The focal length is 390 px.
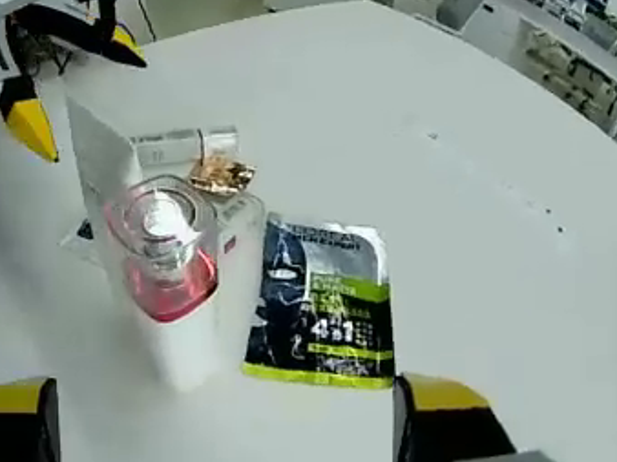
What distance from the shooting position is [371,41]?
737 mm

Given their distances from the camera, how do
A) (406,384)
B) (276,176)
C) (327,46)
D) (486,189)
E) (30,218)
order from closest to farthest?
(406,384) < (30,218) < (276,176) < (486,189) < (327,46)

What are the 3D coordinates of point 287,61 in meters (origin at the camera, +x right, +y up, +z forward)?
(-0.027, 0.283, 0.600)

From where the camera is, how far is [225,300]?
299mm

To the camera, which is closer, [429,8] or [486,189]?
[486,189]

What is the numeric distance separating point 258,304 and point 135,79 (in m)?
0.405

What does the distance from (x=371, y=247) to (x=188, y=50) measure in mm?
466

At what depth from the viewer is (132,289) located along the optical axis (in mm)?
157

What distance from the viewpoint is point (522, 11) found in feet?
5.771

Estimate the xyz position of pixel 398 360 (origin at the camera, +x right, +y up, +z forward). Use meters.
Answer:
(0.076, -0.103, 0.292)

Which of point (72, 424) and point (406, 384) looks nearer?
point (406, 384)

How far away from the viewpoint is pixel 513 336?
0.325 m

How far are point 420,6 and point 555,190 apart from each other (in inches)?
111.48

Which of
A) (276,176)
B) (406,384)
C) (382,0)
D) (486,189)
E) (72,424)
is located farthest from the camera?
(382,0)

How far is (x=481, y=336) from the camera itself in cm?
32.0

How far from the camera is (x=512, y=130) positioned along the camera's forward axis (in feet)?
1.955

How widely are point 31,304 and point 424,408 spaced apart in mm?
303

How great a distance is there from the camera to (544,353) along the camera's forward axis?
1.043ft

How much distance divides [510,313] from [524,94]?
2.059 ft

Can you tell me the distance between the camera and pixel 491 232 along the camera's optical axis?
1.349 ft

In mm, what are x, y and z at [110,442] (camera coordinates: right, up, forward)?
(-125, -147, 206)

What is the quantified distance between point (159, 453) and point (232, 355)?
3.59 inches

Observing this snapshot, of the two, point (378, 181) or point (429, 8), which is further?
point (429, 8)
